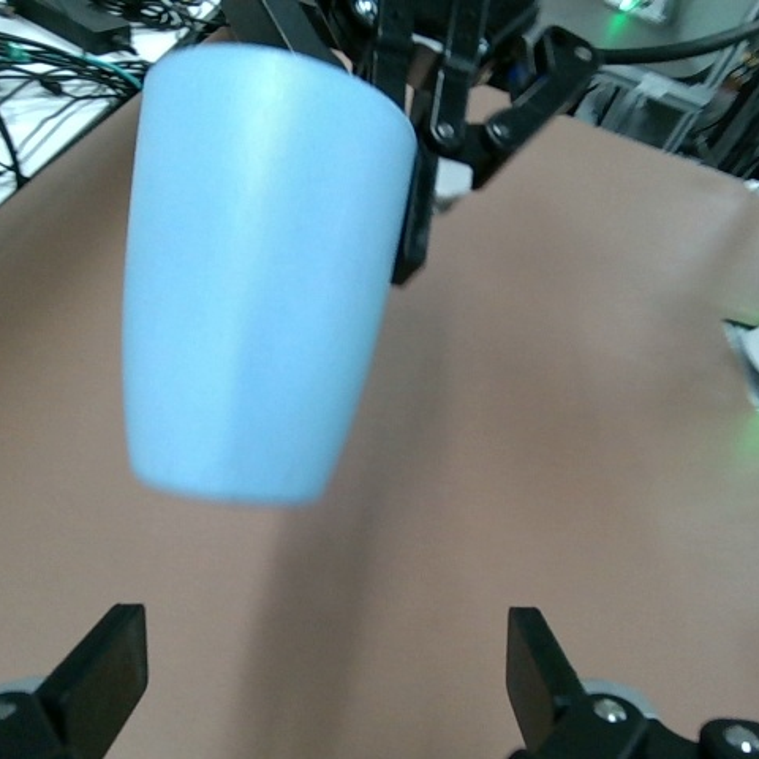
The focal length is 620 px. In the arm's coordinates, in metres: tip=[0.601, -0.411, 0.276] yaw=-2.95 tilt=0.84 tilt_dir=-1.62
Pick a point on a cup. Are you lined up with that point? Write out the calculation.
Cup: at (263, 269)
Where the gripper would land if lowered vertically: below the image
Gap right in the image ≈ -0.031 m
Gap up in the image ≈ 0.048 m
Image right, in the arm's axes = (cos(yaw), sin(yaw)) = (cos(-2.95), sin(-2.95)) = (-0.982, -0.190)
Image up, in the arm's axes = (-sin(yaw), cos(yaw)) = (0.190, -0.982)
Move = gap right × image right + gap up × image up = -0.031 × (-0.982, -0.190) + 0.048 × (0.190, -0.982) = (0.040, -0.041) m
Goal = tip + move = (0.601, -0.411) + (0.040, -0.041) = (0.641, -0.452) m
Distance to move = √(0.040² + (-0.041)²) = 0.057 m
Lined up (within 0.02 m)? 0.057 ≥ 0.02, so no
